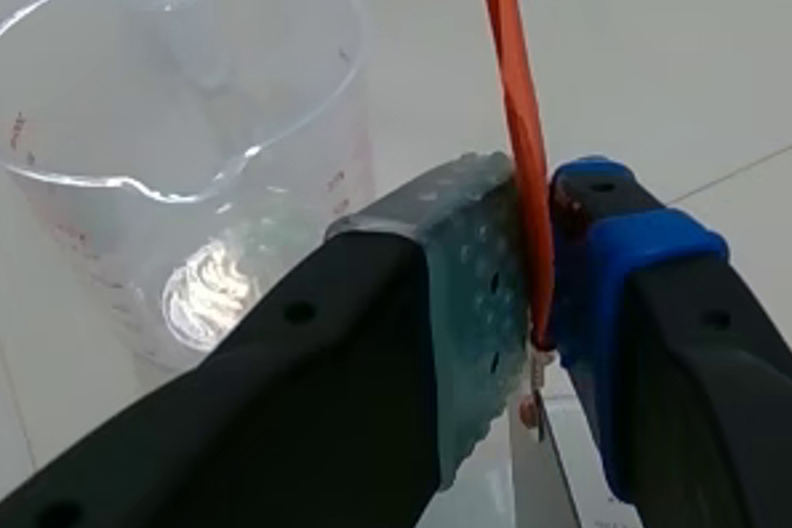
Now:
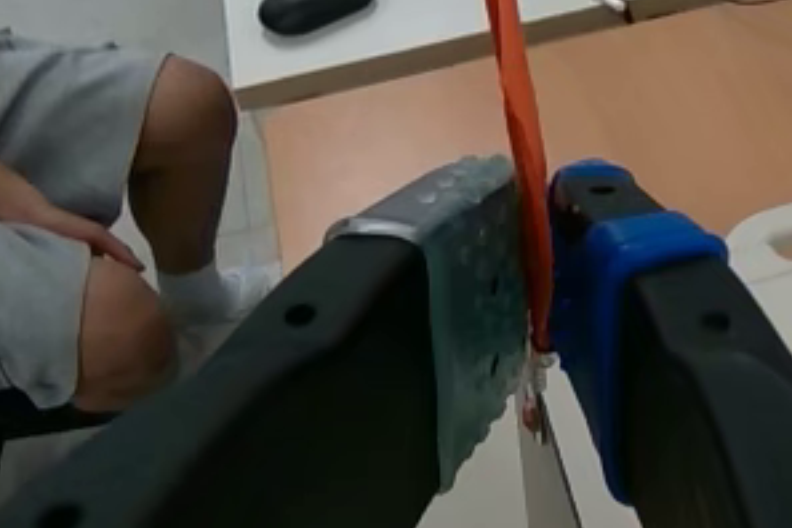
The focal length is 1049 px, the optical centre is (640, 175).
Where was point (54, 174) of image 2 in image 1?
out of view
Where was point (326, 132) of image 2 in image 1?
out of view
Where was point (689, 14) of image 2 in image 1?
out of view
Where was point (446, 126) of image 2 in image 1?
out of view
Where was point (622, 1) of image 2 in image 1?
out of view
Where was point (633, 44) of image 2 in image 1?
out of view
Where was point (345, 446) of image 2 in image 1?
on the gripper
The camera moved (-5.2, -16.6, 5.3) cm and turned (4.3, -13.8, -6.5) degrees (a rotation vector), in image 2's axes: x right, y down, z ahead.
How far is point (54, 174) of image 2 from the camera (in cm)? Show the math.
Match in image 1: out of view, so can't triangulate
Estimated depth ~ 112.9 cm
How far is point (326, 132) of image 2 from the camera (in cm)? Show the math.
Match in image 1: out of view, so can't triangulate
Estimated depth ~ 84.6 cm
